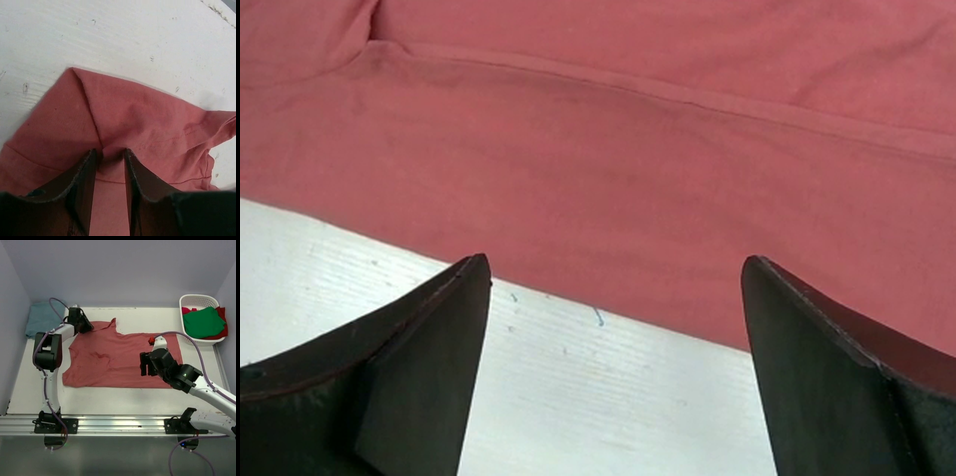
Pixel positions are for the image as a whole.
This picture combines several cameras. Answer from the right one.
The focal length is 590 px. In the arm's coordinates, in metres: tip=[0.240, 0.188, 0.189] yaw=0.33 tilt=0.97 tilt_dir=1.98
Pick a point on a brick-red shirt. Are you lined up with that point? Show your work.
Brick-red shirt: at (726, 15)
Where the gripper would land, going straight down: (652, 260)
Gap right in the image ≈ 0.042 m
Gap up in the image ≈ 0.135 m
Image right, in the arm's axes = (cos(yaw), sin(yaw)) = (cos(0.33), sin(0.33)) = (0.946, 0.324)
Image up, in the arm's axes = (-sin(yaw), cos(yaw)) = (-0.324, 0.946)
Move = gap right × image right + gap up × image up = 0.042 × (0.946, 0.324) + 0.135 × (-0.324, 0.946) = (-0.004, 0.141) m
Goal = tip + move = (0.240, 0.188) + (-0.004, 0.141) = (0.236, 0.329) m
Length of the move = √((-0.004)² + 0.141²) = 0.141 m
Lined up (within 0.02 m)? 0.141 ≥ 0.02, so no
